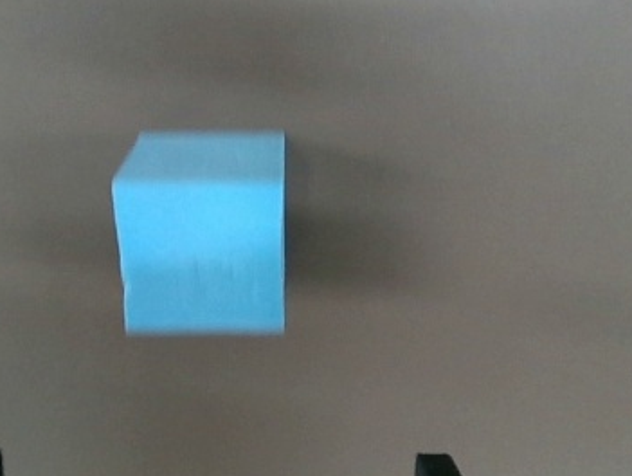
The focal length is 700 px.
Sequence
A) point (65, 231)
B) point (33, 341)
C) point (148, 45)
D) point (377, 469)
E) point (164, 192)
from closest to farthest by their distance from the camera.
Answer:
point (164, 192), point (148, 45), point (65, 231), point (33, 341), point (377, 469)

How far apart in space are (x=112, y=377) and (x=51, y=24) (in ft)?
0.563

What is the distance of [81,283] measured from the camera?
317 millimetres

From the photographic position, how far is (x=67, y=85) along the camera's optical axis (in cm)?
27.6

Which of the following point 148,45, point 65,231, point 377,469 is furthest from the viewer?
point 377,469

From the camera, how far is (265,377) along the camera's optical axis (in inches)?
13.60

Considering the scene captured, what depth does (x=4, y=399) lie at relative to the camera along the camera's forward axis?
1.128 feet

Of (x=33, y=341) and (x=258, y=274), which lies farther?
(x=33, y=341)

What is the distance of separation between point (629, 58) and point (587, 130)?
32 millimetres

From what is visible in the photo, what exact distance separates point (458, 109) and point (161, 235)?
0.138m

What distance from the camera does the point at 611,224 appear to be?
31.8 cm

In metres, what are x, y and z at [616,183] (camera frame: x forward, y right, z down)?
(0.309, 0.128, -0.024)

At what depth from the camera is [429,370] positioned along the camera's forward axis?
0.348 meters

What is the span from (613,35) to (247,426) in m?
0.245

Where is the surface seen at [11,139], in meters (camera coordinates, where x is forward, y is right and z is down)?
(0.284, -0.129, -0.041)

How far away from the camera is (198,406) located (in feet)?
1.153

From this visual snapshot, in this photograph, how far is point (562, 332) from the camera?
1.124 ft

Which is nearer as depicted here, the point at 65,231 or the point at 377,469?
the point at 65,231

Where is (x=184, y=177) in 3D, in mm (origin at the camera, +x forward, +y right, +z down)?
(223, -43, -20)

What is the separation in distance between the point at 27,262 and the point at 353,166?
154mm

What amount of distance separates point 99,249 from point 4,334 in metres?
0.069

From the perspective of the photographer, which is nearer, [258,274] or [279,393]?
[258,274]

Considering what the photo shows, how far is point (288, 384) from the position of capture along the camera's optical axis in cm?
34.8
